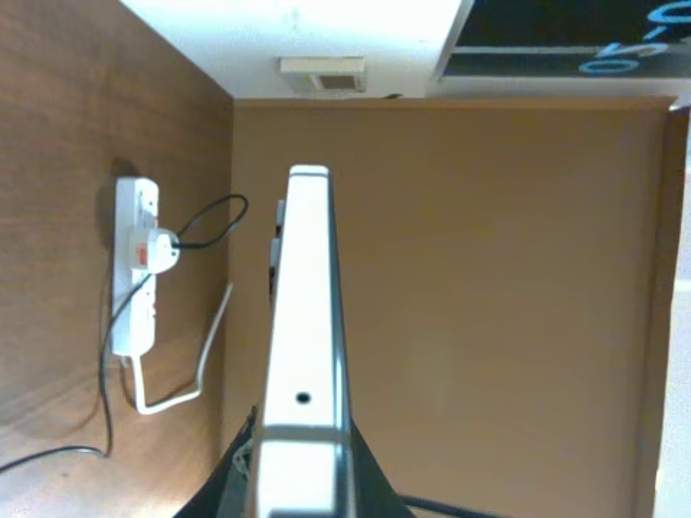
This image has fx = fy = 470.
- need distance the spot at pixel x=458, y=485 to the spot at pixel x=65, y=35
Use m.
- 0.918 m
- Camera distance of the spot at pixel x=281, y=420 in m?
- 0.077 m
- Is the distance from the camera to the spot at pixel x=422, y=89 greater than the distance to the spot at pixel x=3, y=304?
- yes
